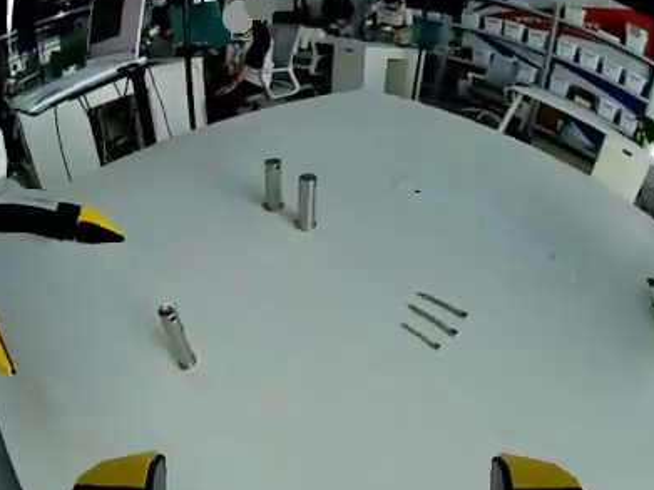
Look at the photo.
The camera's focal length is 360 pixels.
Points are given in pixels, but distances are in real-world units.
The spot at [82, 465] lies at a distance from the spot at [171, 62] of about 2.256 m.
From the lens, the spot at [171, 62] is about 1.842 m away.
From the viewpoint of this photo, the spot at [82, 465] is 0.173 m away.
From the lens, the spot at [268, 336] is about 0.288 m away.
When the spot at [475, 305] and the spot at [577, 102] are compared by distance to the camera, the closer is the spot at [475, 305].
